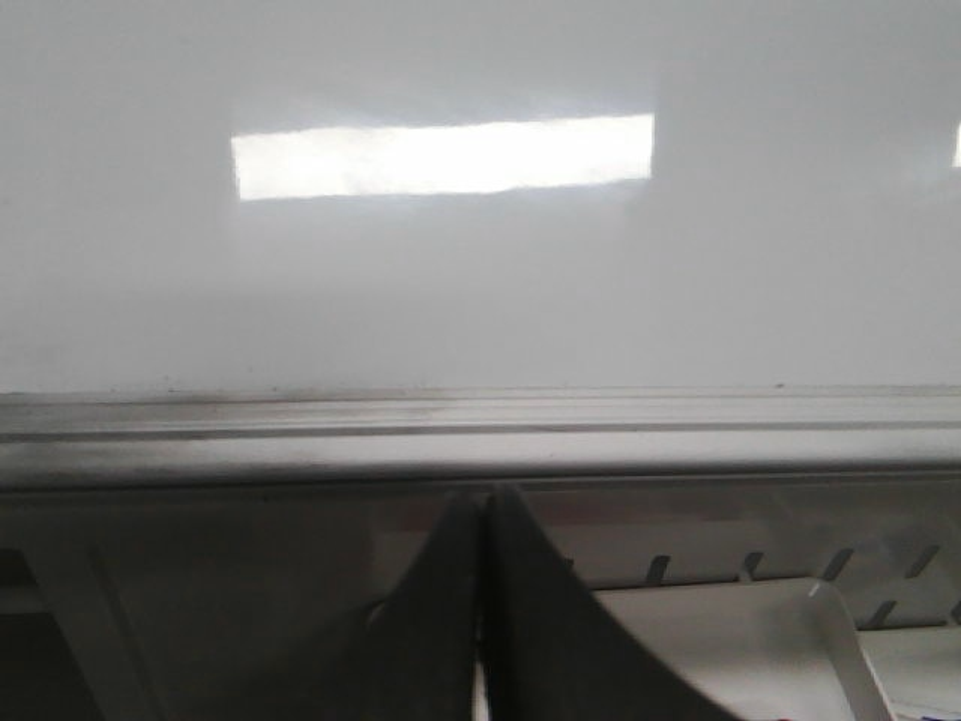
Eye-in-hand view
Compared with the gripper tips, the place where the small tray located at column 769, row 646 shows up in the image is lower.
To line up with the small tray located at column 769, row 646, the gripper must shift right.
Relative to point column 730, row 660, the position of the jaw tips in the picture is higher.
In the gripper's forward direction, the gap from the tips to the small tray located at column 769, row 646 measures 155 millimeters.
